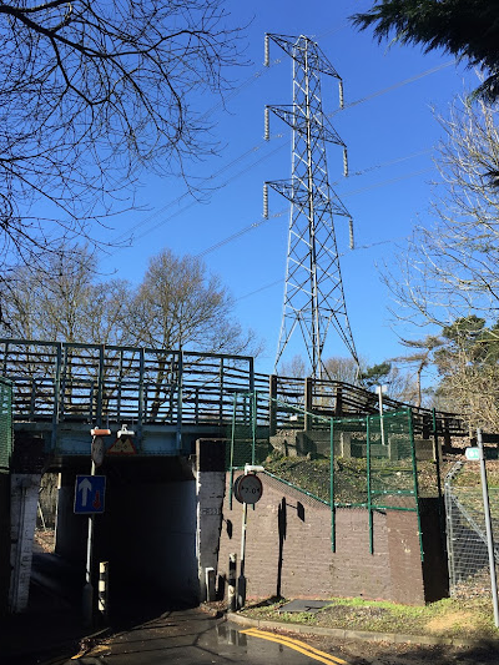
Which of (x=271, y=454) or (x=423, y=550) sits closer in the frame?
(x=423, y=550)

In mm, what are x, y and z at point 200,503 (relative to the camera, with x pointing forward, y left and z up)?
(15348, 1172, -4059)

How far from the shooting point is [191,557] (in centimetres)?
1545

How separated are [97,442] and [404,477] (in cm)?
630

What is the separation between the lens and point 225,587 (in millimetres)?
14496

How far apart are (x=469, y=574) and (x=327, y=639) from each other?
2.53 m

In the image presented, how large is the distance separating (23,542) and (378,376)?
41.2 m

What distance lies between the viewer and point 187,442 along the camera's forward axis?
1672cm

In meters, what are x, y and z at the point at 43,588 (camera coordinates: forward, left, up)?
(16.99, 5.41, -6.70)

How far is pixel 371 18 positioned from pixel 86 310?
2108 cm

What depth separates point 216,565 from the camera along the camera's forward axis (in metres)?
15.1

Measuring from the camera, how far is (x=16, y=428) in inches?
578

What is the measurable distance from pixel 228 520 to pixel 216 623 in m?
2.96

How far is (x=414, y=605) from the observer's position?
10165mm

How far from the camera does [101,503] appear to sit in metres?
13.0

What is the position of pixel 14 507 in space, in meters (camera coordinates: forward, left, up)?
(13.79, 5.02, -3.72)

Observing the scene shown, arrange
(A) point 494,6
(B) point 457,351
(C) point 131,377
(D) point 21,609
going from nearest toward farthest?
(A) point 494,6 → (D) point 21,609 → (B) point 457,351 → (C) point 131,377

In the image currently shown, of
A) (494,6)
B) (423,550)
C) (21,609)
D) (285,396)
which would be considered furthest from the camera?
(285,396)

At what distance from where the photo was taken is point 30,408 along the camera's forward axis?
15152mm

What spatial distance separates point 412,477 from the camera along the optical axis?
11027mm

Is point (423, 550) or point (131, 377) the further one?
point (131, 377)

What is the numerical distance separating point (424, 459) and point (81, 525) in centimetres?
1416
